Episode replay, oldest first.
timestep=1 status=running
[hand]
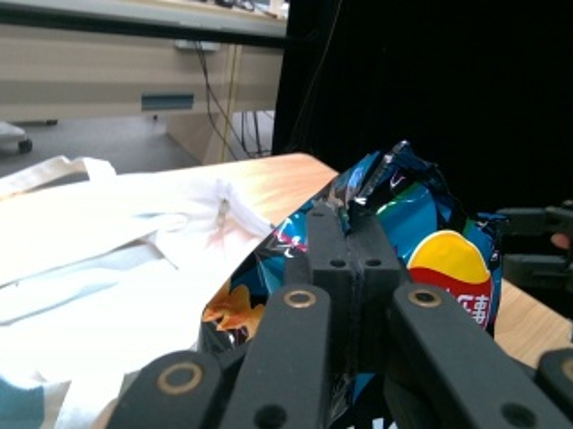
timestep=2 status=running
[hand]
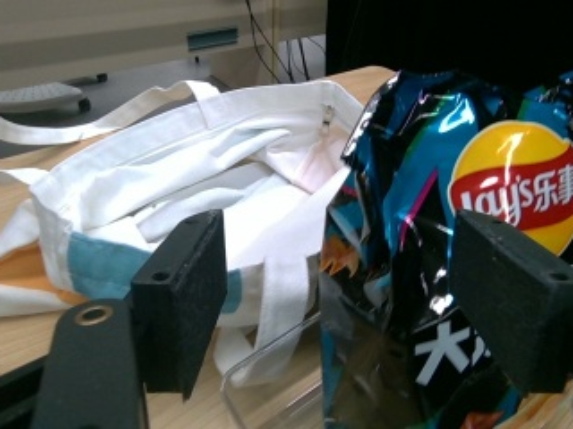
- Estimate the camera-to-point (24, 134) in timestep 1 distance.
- I'd estimate 1700 millimeters.
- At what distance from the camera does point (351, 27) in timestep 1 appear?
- It's about 1449 millimeters away.
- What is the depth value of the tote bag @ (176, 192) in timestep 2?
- It's 359 millimeters away.
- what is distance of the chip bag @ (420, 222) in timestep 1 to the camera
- 138 millimeters from the camera.
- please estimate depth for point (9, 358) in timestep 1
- I'd estimate 286 millimeters.
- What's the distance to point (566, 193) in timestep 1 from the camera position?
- Roughly 1099 millimeters from the viewpoint.
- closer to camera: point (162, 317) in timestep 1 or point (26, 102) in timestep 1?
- Point (162, 317) in timestep 1 sits closer.
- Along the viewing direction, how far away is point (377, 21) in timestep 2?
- Close to 1469 millimeters.
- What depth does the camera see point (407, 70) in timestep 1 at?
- The camera is 1415 millimeters from point (407, 70) in timestep 1.
